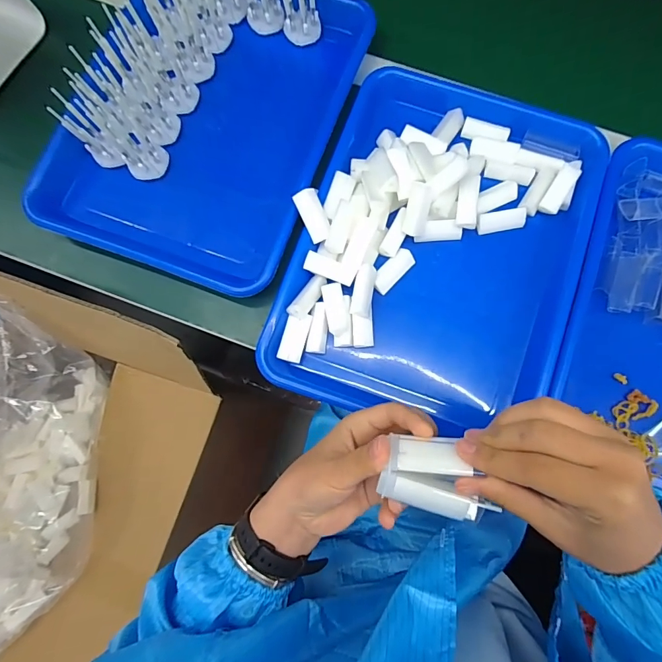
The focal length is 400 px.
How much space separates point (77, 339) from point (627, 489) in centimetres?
60.3

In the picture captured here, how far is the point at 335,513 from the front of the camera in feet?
0.939

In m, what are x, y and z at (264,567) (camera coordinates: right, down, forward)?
(-0.046, 0.170, 0.292)

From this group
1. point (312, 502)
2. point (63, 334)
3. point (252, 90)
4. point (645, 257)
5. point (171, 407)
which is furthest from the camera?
point (171, 407)

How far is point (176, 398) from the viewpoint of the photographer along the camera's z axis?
596mm

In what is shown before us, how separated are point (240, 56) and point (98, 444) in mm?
529

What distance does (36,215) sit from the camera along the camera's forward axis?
0.392 metres

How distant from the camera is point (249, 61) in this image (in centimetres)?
43.7

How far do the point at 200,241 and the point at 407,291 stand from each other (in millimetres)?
213

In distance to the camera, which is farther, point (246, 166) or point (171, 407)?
point (171, 407)

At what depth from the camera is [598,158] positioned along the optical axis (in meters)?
0.359

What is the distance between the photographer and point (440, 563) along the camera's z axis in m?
0.301

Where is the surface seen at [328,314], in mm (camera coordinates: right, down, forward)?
(-1, -15, 356)

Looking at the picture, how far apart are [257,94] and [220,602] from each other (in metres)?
0.472

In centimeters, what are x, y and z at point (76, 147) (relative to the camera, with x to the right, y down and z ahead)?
(-24.7, -18.1, 41.2)

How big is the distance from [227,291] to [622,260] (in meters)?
0.364

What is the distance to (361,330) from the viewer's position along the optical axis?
0.357 metres

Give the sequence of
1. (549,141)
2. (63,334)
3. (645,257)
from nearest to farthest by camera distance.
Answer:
1. (645,257)
2. (549,141)
3. (63,334)

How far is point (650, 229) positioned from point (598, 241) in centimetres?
5.9

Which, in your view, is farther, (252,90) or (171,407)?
(171,407)

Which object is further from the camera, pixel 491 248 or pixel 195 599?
pixel 491 248

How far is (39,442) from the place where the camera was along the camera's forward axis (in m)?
0.616

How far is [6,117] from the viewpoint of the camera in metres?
0.457
